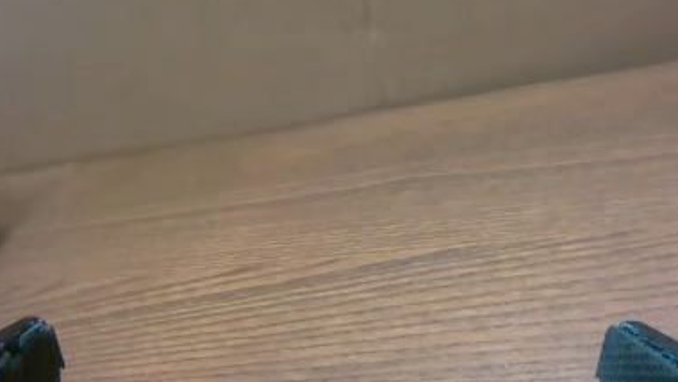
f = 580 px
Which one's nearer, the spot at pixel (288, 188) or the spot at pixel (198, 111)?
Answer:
The spot at pixel (288, 188)
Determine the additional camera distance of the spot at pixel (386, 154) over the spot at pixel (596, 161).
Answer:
About 10.3 centimeters
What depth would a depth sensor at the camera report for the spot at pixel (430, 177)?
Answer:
About 49.7 centimeters
